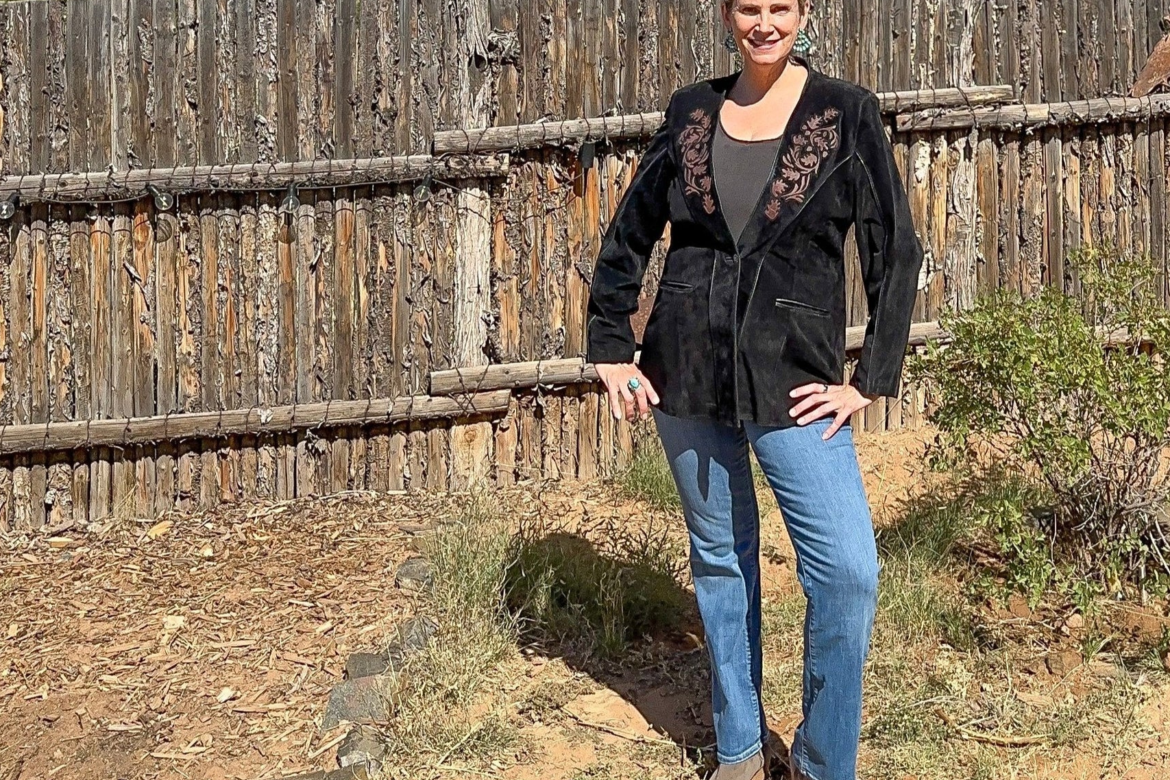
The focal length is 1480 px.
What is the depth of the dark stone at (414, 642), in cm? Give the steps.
Endpoints: (427, 616), (392, 662)
Actual size ≈ 19.0 cm
Size in pixels = √((427 − 392)² + (662 − 616)²) = 58 px
Depth = focal length × actual size / size in pixels = 1480 × 19.0 / 58 = 484.8 cm
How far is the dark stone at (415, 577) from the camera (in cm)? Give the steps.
Endpoints: (394, 574), (432, 574)
Actual size ≈ 13.7 cm
Size in pixels = 432 − 394 = 38 px
Depth = focal length × actual size / size in pixels = 1480 × 13.7 / 38 = 533.6 cm
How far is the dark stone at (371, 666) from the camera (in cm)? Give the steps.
Endpoints: (345, 667), (390, 660)
Actual size ≈ 14.6 cm
Size in pixels = √((390 − 345)² + (667 − 660)²) = 46 px
Depth = focal length × actual size / size in pixels = 1480 × 14.6 / 46 = 469.7 cm
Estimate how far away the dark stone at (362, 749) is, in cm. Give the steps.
Endpoints: (337, 749), (387, 749)
Actual size ≈ 14.4 cm
Size in pixels = 387 − 337 = 50 px
Depth = focal length × actual size / size in pixels = 1480 × 14.4 / 50 = 426.2 cm
